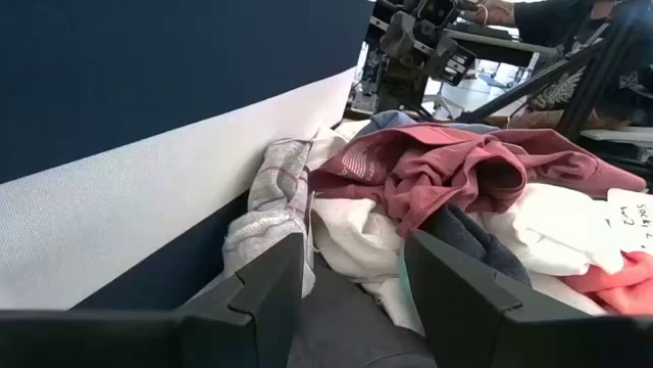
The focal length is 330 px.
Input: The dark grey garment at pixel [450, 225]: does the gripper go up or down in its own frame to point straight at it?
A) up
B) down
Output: B) down
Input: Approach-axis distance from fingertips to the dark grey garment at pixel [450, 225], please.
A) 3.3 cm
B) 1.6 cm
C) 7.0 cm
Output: C) 7.0 cm
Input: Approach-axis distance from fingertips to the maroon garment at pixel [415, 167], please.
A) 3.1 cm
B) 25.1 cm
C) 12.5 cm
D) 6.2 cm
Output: C) 12.5 cm
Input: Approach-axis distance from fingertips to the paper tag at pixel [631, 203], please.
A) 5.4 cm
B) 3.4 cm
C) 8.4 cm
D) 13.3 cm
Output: D) 13.3 cm
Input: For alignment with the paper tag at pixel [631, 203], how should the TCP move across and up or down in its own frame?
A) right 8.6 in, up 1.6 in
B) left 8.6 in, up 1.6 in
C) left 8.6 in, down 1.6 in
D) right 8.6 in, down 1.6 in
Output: D) right 8.6 in, down 1.6 in
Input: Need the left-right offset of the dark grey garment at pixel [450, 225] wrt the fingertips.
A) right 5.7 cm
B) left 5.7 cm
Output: A) right 5.7 cm
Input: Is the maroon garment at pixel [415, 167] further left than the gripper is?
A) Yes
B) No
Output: B) No
